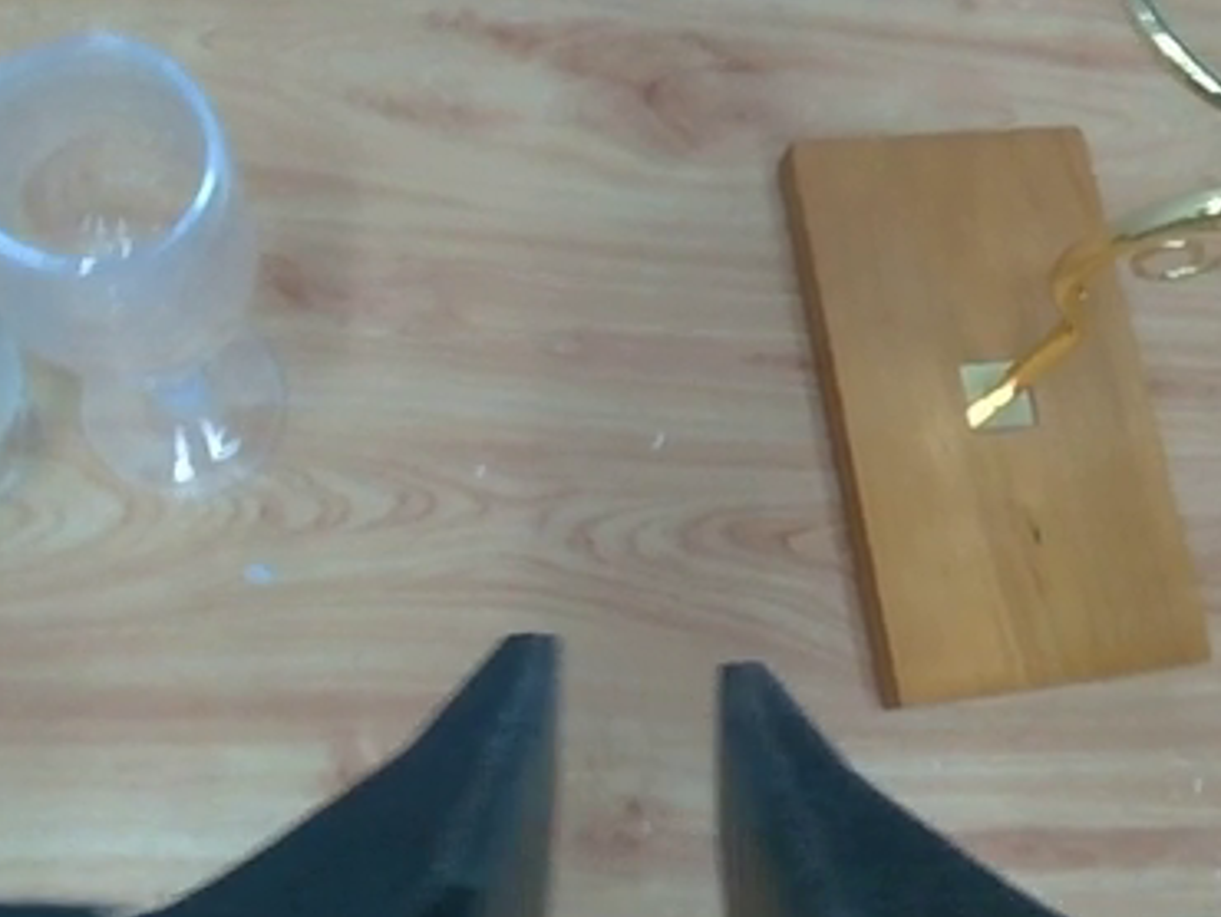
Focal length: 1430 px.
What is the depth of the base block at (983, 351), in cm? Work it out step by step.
True span ≈ 20.8 cm
Endpoints: (942, 136), (1047, 683)
Span in pixels = √((1047 − 942)² + (683 − 136)²) = 557 px
Distance from the camera = focal length × true span / span in pixels = 1430 × 20.8 / 557 = 53.4 cm
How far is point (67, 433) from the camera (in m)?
0.477
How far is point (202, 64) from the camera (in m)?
0.518
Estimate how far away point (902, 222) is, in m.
0.529
